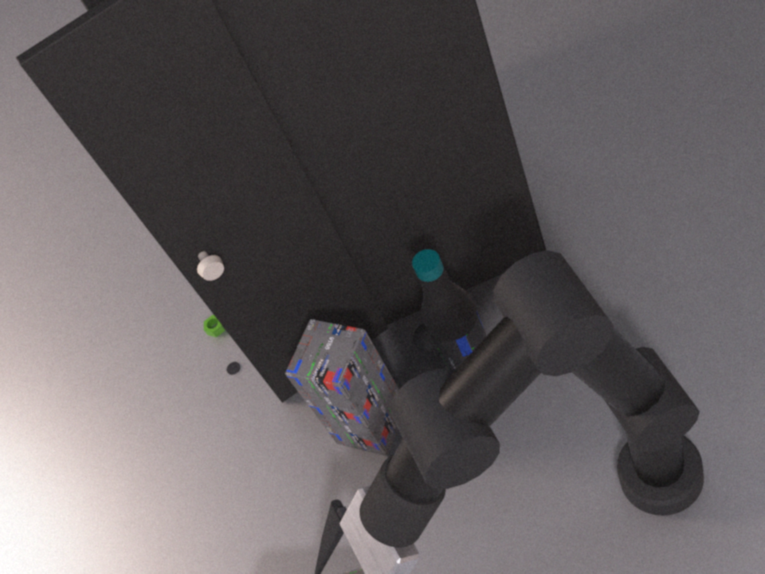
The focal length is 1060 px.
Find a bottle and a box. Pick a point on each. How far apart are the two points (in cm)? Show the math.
Bottle: pixel (447, 311), depth ≈ 115.9 cm
Box: pixel (345, 385), depth ≈ 113.6 cm
Difference across the image ≈ 13.7 cm
Depth difference = 115.9 - 113.6 = 2.3 cm
Distance = √(difference across the image² + depth difference²) = √(13.7² + 2.3²) = 13.9 cm
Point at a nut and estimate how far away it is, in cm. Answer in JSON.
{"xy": [214, 330], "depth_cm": 143.4}
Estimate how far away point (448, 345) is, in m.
1.202
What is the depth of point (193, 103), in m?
0.988
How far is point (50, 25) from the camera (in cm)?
198.0
